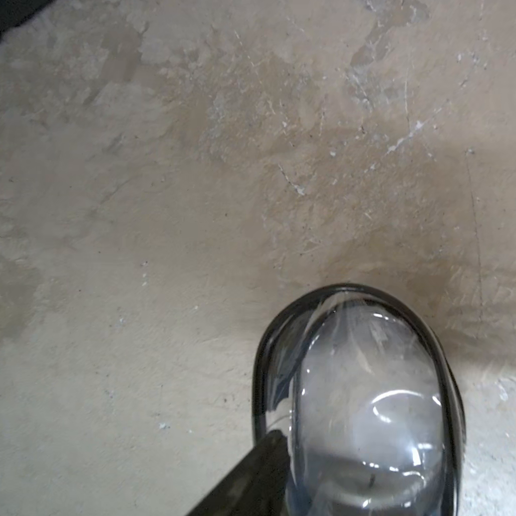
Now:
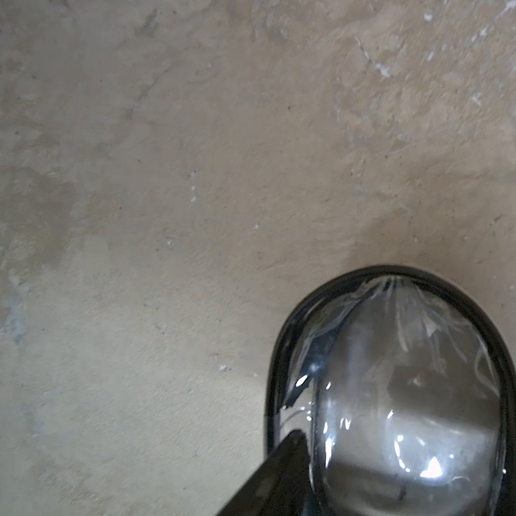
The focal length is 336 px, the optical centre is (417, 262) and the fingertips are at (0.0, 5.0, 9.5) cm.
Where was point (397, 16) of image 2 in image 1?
[310, 151]
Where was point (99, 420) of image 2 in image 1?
[47, 477]
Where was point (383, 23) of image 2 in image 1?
[300, 156]
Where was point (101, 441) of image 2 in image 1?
[47, 497]
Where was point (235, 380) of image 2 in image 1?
[173, 436]
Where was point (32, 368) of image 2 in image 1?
out of view
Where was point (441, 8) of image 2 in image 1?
[342, 147]
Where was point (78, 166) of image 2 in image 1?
[44, 254]
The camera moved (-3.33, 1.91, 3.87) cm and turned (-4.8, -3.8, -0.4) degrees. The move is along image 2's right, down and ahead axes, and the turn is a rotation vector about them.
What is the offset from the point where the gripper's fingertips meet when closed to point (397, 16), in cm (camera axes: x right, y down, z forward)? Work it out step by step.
In image 1: (310, 151)
Lens distortion: small
With the camera's turn undone = (310, 151) rotated by (4.8, 3.8, 0.4) degrees = (332, 121)
Shift in y = 121 - 16 = 105 px
Pixels from centre = 121 - 262 = -141 px
Depth = (focal length * move down - pixels from centre * move ahead) / shift = (336 * 1.91 - (-141) * 3.87) / 105 = (641.76 - (-545.67)) / 105 = 1187.43 / 105 = 11.3 cm
Right of the camera ≈ -0.7 cm
Down from the camera ≈ -7.8 cm
Offset = (right, down, depth) - fingertips = (-0.7, -7.8, 11.3) - (0.0, 5.0, 9.5) = (-0.7, -12.8, 1.8) cm
Would the fingertips close on that exact spot? no
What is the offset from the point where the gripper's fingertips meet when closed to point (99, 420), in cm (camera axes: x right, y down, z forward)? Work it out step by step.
In image 1: (47, 477)
Lens distortion: small
With the camera's turn undone = (47, 477) rotated by (4.8, 3.8, 0.4) degrees = (107, 425)
Shift in x = 107 - 99 = 8 px, too small to triangulate
Estimated depth ≈ 15.0 cm
Right of the camera ≈ -14.3 cm
Down from the camera ≈ 6.6 cm
Offset = (right, down, depth) - fingertips = (-14.3, 6.6, 15.0) - (0.0, 5.0, 9.5) = (-14.3, 1.6, 5.5) cm
Would the fingertips close on that exact spot? no
